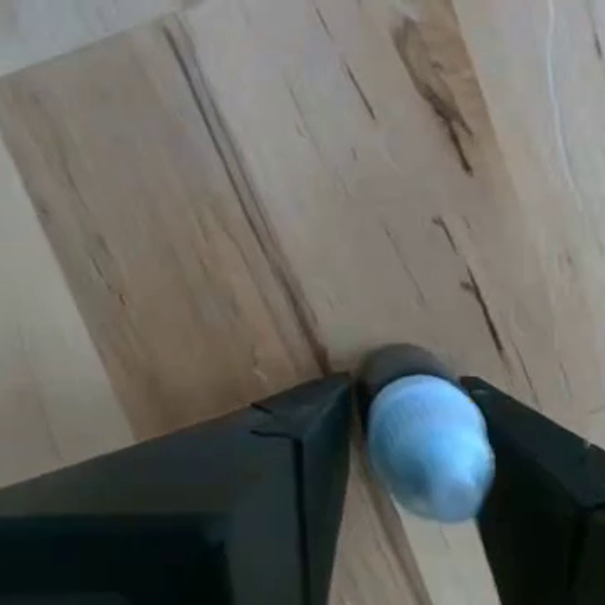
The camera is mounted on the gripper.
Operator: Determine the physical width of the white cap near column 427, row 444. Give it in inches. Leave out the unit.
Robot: 0.7
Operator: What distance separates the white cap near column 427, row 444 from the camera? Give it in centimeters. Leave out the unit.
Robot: 7.7
